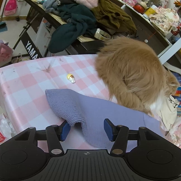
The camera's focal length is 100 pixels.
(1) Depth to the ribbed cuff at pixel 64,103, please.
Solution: 151 mm
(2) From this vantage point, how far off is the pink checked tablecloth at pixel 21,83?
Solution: 147 mm
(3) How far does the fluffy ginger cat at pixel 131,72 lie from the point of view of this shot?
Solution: 273 mm
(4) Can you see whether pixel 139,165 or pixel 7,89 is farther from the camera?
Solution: pixel 7,89
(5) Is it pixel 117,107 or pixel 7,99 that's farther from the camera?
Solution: pixel 117,107
